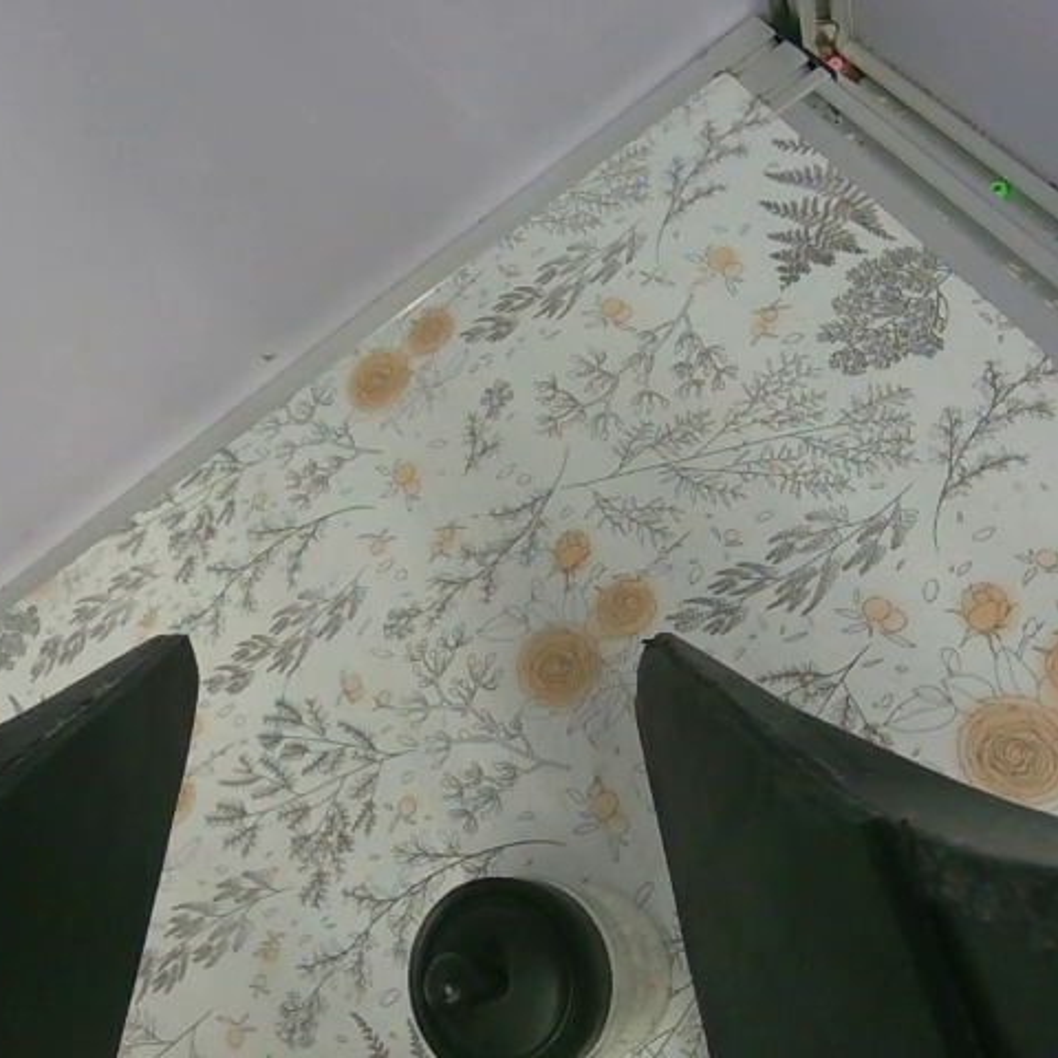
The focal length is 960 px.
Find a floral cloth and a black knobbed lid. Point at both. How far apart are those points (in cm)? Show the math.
Floral cloth: at (702, 428), depth ≈ 44.9 cm
Black knobbed lid: at (508, 964), depth ≈ 29.3 cm
Gap in the image plane ≈ 21.2 cm
Depth gap = 44.9 - 29.3 = 15.6 cm
Distance = sqrt(gap in the image plane^2 + depth gap^2) = sqrt(21.2^2 + 15.6^2) = 26.3 cm
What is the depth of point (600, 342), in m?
0.489
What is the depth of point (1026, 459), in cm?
38.2
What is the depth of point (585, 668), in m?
0.433
